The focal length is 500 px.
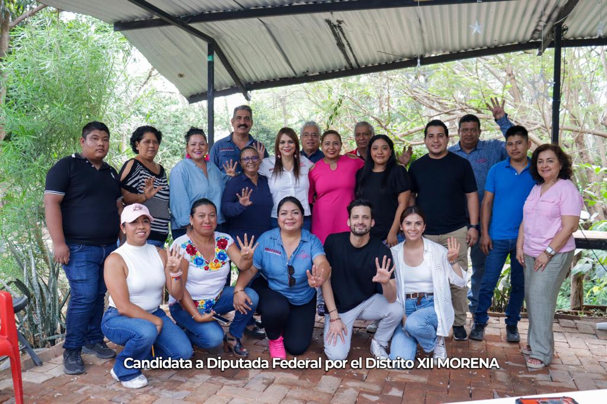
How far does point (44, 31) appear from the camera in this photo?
5.45 meters

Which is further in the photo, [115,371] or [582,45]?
[582,45]

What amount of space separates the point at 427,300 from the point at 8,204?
4.07 meters

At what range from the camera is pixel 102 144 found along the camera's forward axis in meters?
3.58

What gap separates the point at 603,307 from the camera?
18.1ft

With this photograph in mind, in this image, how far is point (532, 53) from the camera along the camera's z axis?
26.1 ft

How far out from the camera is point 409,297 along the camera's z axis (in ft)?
12.6

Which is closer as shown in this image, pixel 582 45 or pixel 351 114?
pixel 582 45

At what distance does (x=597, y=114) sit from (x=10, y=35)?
29.8 ft

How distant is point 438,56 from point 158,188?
10.7ft

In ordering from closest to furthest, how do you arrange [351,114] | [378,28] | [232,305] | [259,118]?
[232,305] → [378,28] → [351,114] → [259,118]

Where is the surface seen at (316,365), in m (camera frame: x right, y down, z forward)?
(0.10, 1.20, 3.66)

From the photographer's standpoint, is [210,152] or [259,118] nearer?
[210,152]

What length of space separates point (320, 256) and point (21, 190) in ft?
10.9

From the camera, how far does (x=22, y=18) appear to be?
710cm

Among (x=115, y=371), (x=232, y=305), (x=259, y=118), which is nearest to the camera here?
(x=115, y=371)

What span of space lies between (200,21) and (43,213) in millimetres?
2378

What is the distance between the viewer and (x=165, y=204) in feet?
13.3

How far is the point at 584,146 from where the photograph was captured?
8641mm

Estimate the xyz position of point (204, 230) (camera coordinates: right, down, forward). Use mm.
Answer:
(-739, 210, 3721)

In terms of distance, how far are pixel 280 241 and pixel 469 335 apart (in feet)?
6.11

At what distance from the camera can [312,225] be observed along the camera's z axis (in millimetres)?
4406

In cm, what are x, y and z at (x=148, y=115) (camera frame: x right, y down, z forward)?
(-254, -141, 820)
